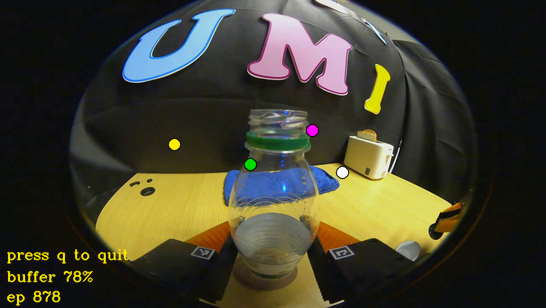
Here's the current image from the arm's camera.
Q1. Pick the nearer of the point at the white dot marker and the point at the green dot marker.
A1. the point at the green dot marker

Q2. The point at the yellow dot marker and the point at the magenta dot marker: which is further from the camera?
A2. the point at the magenta dot marker

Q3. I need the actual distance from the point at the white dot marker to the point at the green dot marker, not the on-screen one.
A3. approximately 0.544 m

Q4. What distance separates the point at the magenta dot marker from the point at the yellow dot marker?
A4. approximately 0.458 m

